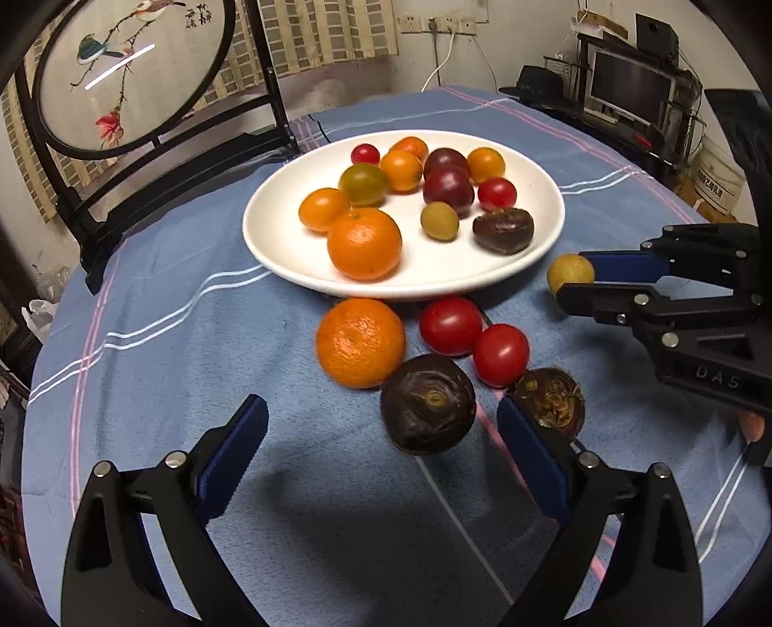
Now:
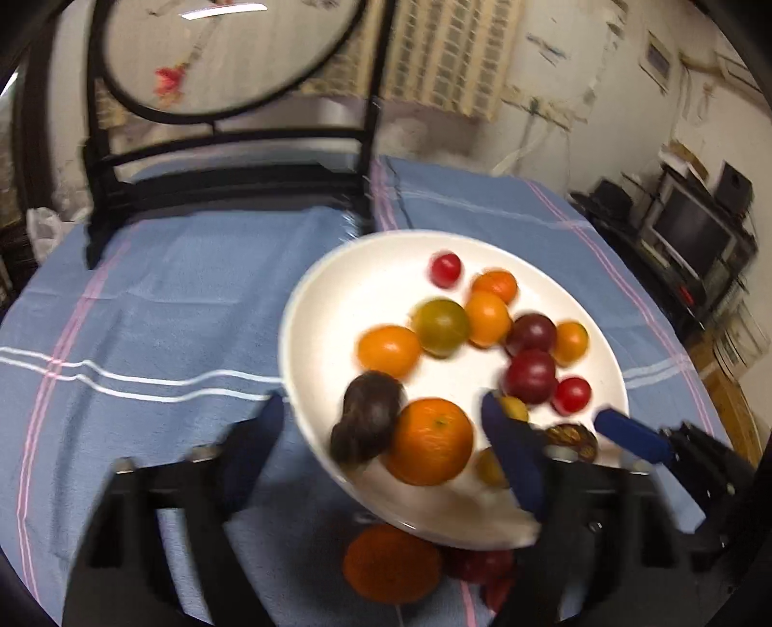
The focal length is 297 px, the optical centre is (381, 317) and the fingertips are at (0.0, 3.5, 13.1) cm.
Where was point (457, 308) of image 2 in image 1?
[371, 167]
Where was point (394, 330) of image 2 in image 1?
[320, 191]
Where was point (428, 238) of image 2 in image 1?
[345, 142]
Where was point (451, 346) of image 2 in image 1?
[375, 194]
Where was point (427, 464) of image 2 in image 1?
[358, 251]
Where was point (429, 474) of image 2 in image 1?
[365, 259]
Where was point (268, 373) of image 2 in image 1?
[248, 266]
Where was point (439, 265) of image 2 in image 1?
[356, 155]
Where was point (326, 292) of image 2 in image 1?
[272, 200]
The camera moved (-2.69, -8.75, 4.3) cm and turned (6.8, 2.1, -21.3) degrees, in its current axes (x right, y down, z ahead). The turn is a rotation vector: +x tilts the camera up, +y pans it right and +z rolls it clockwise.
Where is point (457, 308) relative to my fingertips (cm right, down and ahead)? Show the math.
Same point in image 1: (371, 167)
Lens distortion: too large to triangulate
Estimated depth ≈ 19.0 cm
Right of the camera = (x − centre x) × depth ÷ focal length = (457 − 381) × 19.0 ÷ 297 = 4.9 cm
Down from the camera = (y − centre y) × depth ÷ focal length = (308 − 317) × 19.0 ÷ 297 = -0.6 cm
From the fingertips = (right, down, depth) − fingertips = (4.9, -0.6, 19.0) − (0.0, 3.5, 13.1) = (4.9, -4.1, 5.9) cm
Between the fingers? no
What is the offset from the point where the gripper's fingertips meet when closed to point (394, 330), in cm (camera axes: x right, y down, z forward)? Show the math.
Same point in image 1: (320, 191)
Lens distortion: too large to triangulate
Estimated depth ≈ 16.9 cm
Right of the camera = (x − centre x) × depth ÷ focal length = (394 − 381) × 16.9 ÷ 297 = 0.7 cm
Down from the camera = (y − centre y) × depth ÷ focal length = (330 − 317) × 16.9 ÷ 297 = 0.7 cm
From the fingertips = (right, down, depth) − fingertips = (0.7, 0.7, 16.9) − (0.0, 3.5, 13.1) = (0.7, -2.8, 3.8) cm
Between the fingers? no
